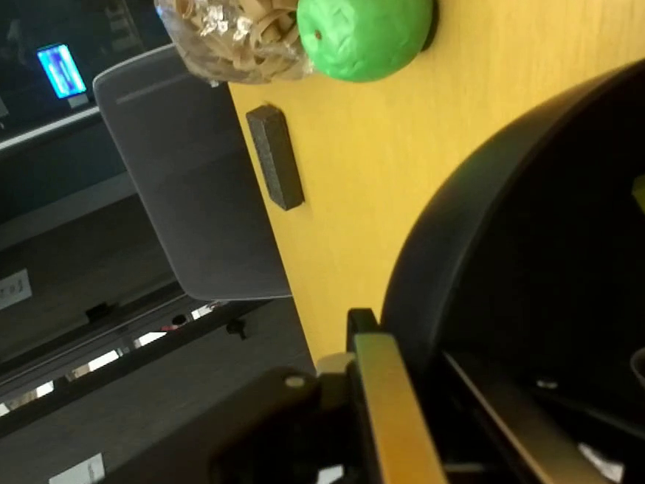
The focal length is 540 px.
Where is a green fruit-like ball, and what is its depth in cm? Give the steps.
Location: (361, 34)
Endpoints: (301, 40), (425, 40)
Size in pixels = 425 − 301 = 124 px
Real size ≈ 7.9 cm
Distance = focal length × real size ÷ size in pixels = 540 × 7.9 ÷ 124 = 34.4 cm
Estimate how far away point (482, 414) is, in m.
0.103
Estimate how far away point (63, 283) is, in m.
3.308
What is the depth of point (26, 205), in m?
4.130
